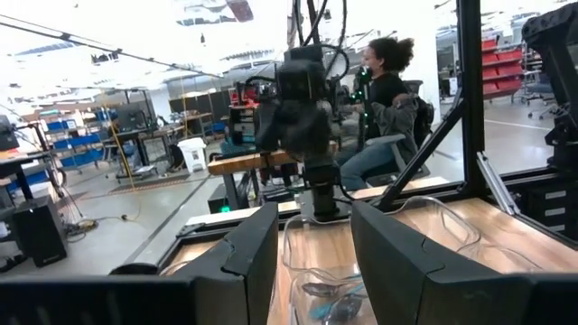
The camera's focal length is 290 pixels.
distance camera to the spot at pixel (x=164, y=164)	5.705m
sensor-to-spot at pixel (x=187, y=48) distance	5.032m
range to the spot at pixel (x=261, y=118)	0.371m
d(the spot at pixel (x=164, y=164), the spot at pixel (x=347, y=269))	5.784m
